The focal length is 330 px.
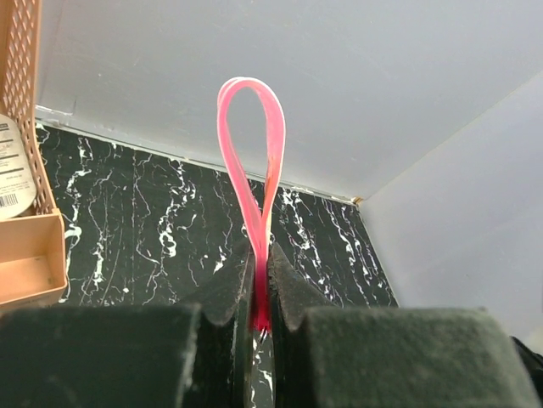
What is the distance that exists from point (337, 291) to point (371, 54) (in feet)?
1.45

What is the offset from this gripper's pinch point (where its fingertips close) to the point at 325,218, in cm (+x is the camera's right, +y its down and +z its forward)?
(14.3, 1.1, 63.5)

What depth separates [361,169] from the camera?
0.83m

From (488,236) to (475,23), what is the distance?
1.333ft

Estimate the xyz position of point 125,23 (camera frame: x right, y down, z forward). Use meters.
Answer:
(-0.187, -0.245, 0.441)

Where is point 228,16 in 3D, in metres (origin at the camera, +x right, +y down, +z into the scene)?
(-0.052, -0.268, 0.468)

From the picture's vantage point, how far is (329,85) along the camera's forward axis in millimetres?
606

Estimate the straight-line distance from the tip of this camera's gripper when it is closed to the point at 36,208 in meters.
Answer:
0.35

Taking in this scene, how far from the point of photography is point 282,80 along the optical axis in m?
0.57

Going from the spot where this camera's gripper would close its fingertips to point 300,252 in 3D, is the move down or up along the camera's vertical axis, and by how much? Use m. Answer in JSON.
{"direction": "down", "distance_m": 0.073}

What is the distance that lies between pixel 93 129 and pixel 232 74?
0.24m

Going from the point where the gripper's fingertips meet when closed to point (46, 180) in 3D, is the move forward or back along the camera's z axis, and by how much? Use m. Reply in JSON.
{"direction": "forward", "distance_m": 0.200}

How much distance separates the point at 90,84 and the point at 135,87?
63 millimetres

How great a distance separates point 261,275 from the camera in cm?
11.8

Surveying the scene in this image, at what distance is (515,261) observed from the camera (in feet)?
2.08

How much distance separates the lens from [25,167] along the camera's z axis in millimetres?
383

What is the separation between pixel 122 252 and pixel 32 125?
18.5cm

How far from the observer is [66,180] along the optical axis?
0.46m

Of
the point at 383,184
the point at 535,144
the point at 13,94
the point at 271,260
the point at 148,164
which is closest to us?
the point at 271,260

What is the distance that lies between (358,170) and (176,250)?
1.705ft

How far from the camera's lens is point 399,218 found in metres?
0.85

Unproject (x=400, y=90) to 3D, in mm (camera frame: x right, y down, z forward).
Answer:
(265, -228, 651)

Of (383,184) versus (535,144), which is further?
(383,184)

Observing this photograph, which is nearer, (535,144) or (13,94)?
(13,94)

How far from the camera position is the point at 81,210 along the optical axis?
1.470 ft

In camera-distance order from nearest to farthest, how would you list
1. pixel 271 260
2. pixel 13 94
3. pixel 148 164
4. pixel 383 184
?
pixel 271 260
pixel 13 94
pixel 148 164
pixel 383 184

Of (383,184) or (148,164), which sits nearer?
(148,164)
